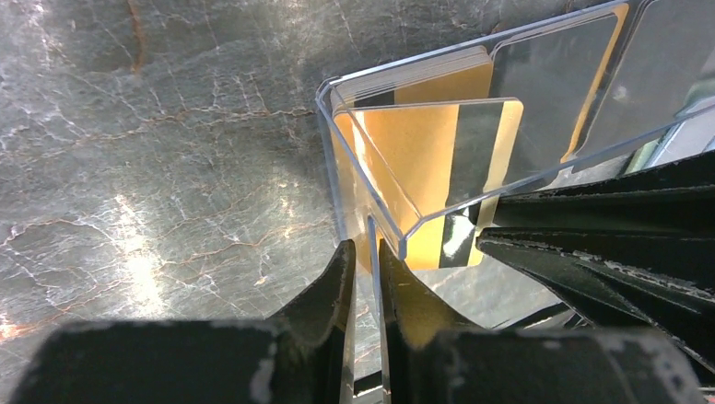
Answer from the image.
The distance between the lens and the point at (609, 165) is 9 in.
Comparing how far the point at (380, 164) and the point at (554, 155) are from the camera, the farther is the point at (554, 155).
When the point at (47, 161) and the point at (98, 362) are compared by camera distance, the farther is the point at (47, 161).
The point at (62, 226) has a depth from the camera of 5 in.
The image puts the point at (126, 318) at a depth of 6 in.
The direct distance between the point at (380, 164) and the point at (47, 161) works out to 4 in.
